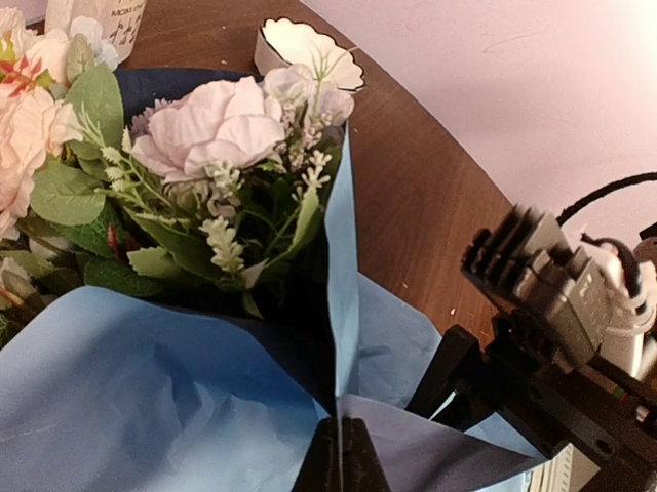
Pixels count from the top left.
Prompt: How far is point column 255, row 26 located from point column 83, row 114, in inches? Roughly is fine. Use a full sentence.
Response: The actual distance between point column 255, row 26 and point column 83, row 114 is close to 15 in.

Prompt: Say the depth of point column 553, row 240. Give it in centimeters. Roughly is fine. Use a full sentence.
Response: In camera coordinates, point column 553, row 240 has a depth of 8 cm.

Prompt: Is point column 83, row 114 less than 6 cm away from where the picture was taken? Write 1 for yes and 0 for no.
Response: 0

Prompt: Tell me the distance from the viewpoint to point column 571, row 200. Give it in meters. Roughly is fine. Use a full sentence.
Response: Looking through the camera, point column 571, row 200 is about 0.58 m away.

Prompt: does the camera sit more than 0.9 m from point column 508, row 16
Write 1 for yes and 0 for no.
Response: 0

